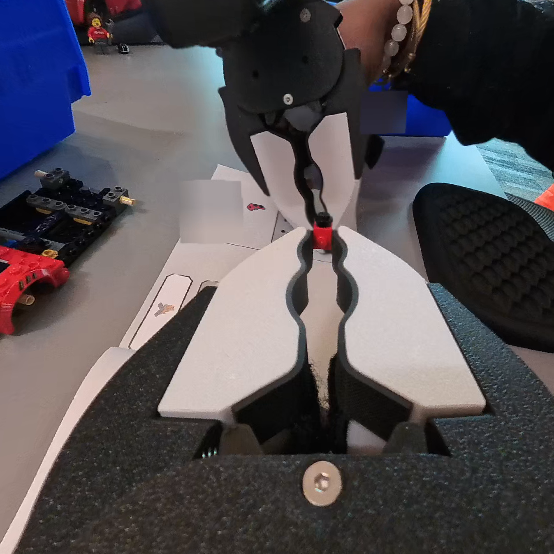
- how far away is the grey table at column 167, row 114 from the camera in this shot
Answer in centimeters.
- 35.8 cm
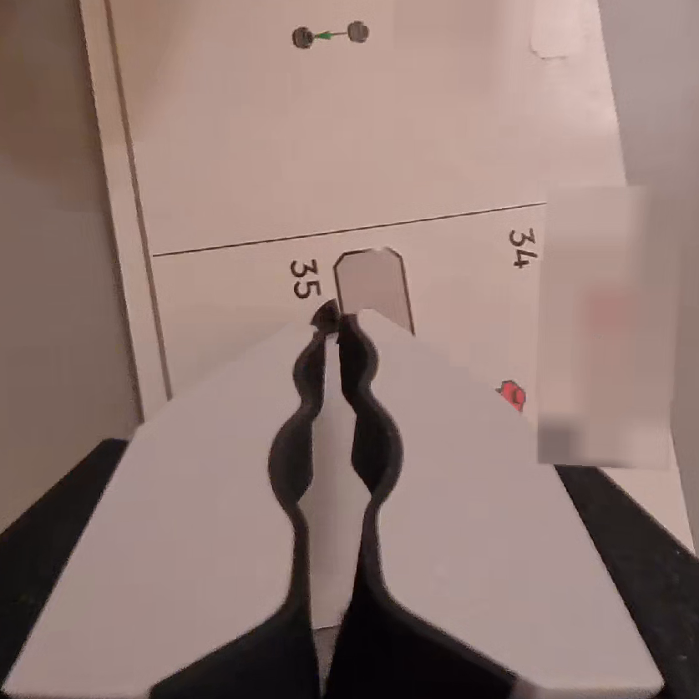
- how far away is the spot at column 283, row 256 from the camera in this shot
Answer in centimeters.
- 16.4 cm
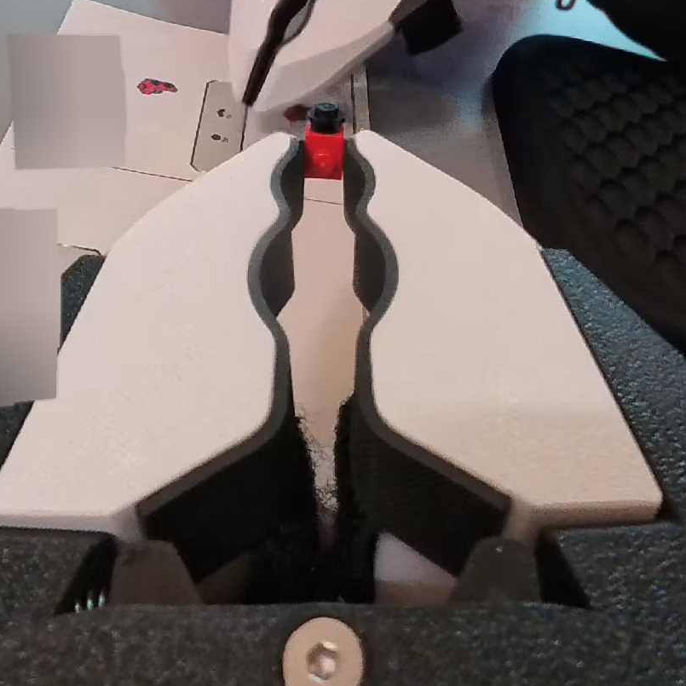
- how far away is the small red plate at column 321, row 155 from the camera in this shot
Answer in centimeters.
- 13.2 cm
